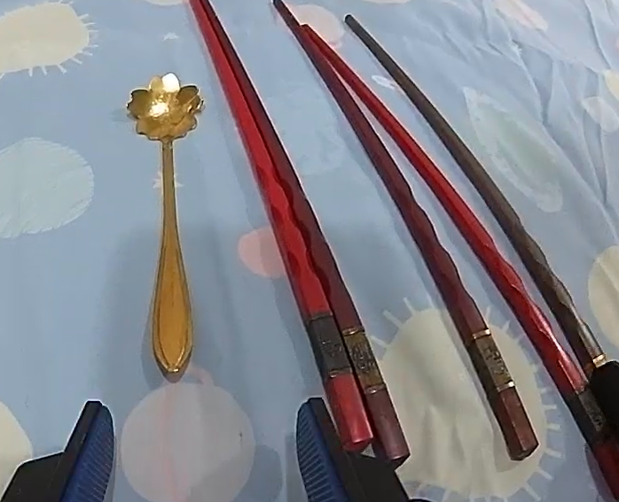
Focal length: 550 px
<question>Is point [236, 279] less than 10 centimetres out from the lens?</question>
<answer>no</answer>
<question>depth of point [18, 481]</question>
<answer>about 8.1 centimetres</answer>
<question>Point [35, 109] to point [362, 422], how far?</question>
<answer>about 16.7 centimetres</answer>
